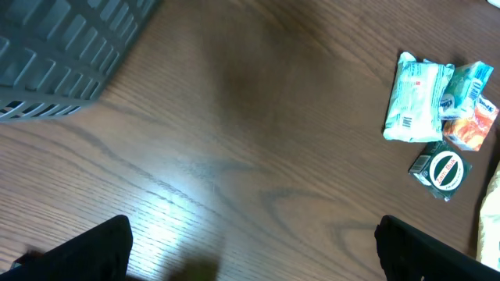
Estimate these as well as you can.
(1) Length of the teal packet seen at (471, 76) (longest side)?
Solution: 3.1 inches
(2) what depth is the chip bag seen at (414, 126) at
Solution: 13.5 inches
